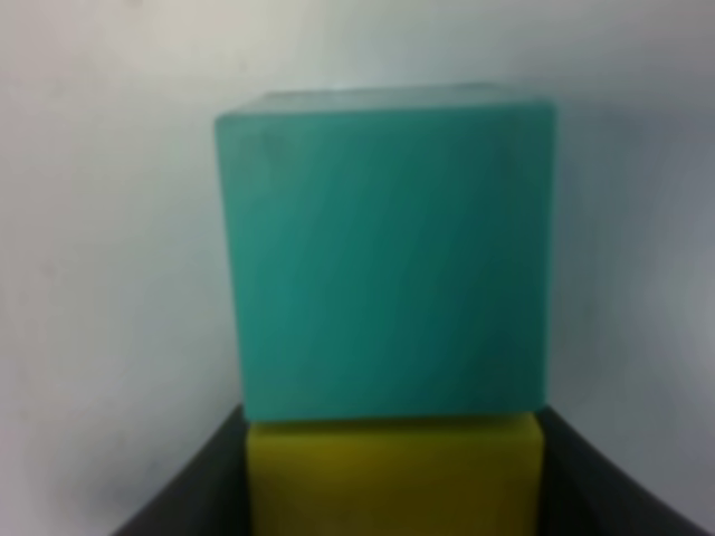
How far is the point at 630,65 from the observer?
4.39 inches

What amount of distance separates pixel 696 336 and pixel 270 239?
3.39 inches

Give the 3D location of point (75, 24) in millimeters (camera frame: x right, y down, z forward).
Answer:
(-46, -40, 112)

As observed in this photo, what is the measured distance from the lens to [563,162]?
118 millimetres

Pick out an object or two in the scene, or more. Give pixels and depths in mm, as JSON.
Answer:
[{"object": "yellow cube", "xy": [394, 475], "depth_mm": 103}, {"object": "teal cube", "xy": [385, 251], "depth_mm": 93}]

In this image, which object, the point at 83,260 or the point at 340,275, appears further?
the point at 83,260

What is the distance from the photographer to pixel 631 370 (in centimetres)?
13.2

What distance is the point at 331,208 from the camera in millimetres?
90

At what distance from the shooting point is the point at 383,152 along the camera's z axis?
8.7 cm

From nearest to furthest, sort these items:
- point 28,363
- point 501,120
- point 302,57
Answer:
point 501,120, point 302,57, point 28,363

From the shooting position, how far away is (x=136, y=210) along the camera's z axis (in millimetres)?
123

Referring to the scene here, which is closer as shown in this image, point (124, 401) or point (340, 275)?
point (340, 275)

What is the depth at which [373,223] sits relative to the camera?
0.299 feet

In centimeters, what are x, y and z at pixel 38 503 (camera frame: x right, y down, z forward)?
(-6.8, 4.9, 14.5)

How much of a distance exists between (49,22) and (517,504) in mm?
107

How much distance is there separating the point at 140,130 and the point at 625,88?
8.2 centimetres

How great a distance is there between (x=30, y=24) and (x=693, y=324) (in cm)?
12.7

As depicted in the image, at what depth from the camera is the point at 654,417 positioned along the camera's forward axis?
0.448 feet
